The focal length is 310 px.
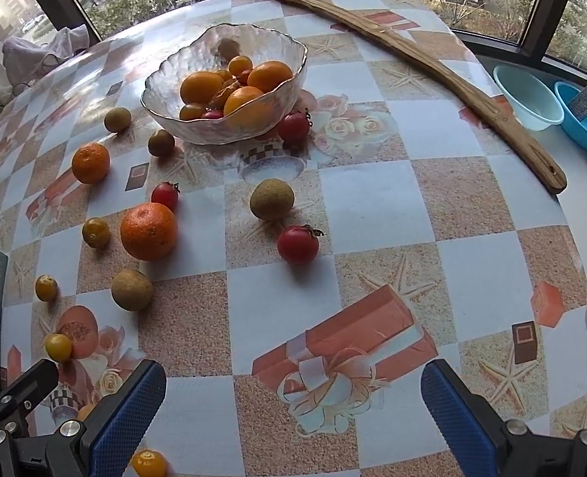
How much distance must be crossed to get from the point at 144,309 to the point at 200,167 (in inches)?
4.33

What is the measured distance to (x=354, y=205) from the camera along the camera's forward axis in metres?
0.190

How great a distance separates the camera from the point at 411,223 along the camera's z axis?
18.1cm

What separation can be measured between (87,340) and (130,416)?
0.474 feet

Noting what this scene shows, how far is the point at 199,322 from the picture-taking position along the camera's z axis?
17.2 centimetres

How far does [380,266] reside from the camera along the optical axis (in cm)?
17.3

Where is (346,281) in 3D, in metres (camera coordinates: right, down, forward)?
(0.030, 0.024, 0.172)

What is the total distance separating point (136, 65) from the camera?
309mm

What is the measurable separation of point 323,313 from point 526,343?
134 millimetres

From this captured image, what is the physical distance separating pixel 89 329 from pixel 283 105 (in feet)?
0.686

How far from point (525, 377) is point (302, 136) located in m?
0.218

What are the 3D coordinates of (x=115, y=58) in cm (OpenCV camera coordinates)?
(-25.3, -27.3, 33.0)

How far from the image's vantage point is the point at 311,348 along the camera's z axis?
0.159m

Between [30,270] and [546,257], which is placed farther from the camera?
[30,270]

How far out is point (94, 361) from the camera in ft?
0.552

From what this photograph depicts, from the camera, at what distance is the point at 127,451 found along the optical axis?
0.065m

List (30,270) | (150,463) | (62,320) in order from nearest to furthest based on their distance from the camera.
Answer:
(150,463)
(62,320)
(30,270)

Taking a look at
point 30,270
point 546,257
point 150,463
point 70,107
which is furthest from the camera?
point 70,107

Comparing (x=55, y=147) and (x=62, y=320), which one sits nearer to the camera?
(x=62, y=320)

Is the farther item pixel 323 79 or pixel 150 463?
pixel 323 79

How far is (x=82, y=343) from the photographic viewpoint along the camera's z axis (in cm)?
17.5

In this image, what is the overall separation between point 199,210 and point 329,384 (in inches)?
5.52

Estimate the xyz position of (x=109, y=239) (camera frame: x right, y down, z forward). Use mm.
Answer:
(-142, -3, 205)
